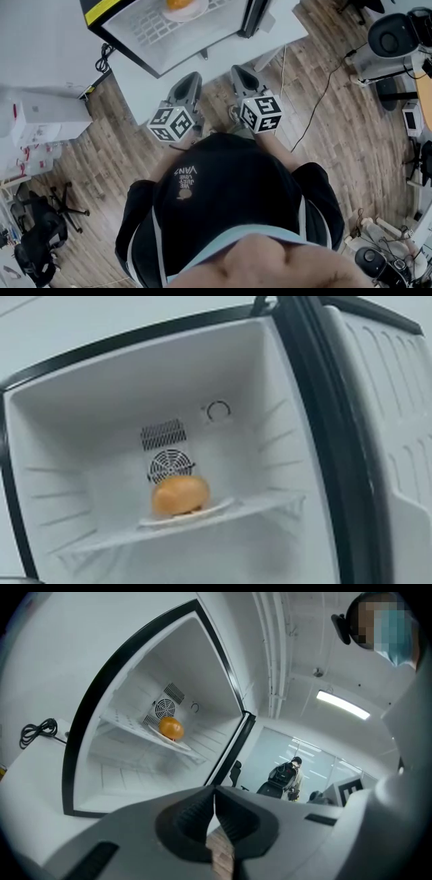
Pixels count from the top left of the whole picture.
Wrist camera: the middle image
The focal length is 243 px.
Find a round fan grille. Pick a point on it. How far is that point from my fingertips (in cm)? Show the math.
Where the fingertips would meet: pixel (171, 581), depth ≈ 10.7 cm
Round fan grille: pixel (170, 468), depth ≈ 47.4 cm
Forward = object depth - fingertip depth = 47.4 - 10.7 = 36.7 cm
Right of the fingertips ≈ -2.5 cm
Down from the fingertips ≈ -5.0 cm
Straight-line distance = √(forward² + right² + down²) = √(36.7² + (-2.5)² + (-5.0)²) = 37.1 cm
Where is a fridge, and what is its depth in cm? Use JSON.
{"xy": [96, 413], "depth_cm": 43.2}
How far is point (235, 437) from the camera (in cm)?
47.6
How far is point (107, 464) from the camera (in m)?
0.485
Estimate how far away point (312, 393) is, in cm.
25.0
